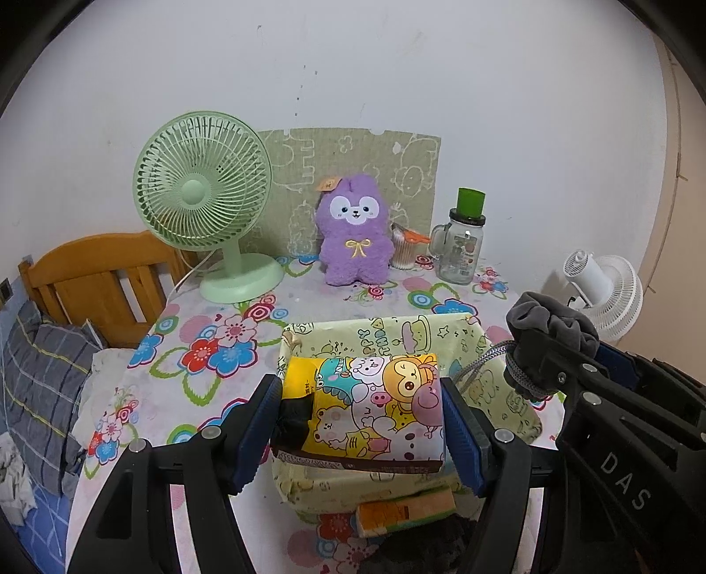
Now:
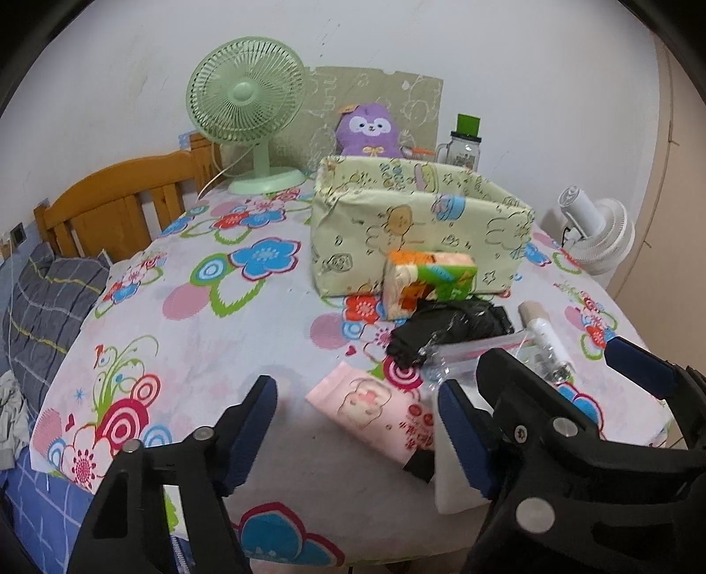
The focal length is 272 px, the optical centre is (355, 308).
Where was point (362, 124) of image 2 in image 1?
[345, 208]
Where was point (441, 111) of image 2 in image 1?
[438, 177]
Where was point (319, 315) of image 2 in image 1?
[295, 531]
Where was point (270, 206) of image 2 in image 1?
[241, 332]
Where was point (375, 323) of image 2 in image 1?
[347, 541]
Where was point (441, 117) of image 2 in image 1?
[438, 184]
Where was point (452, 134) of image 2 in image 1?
[452, 214]
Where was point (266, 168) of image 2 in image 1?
[238, 266]
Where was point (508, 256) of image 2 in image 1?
hidden
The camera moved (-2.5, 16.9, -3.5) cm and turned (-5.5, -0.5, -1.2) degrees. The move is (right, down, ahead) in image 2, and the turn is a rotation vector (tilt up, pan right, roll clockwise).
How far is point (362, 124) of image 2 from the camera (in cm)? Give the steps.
In image 1: (345, 208)
Lens distortion: too large to triangulate
Depth ~ 48.8 cm
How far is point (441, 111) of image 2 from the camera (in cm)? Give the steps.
In image 1: (438, 177)
Lens distortion: too large to triangulate
Depth ~ 53.4 cm
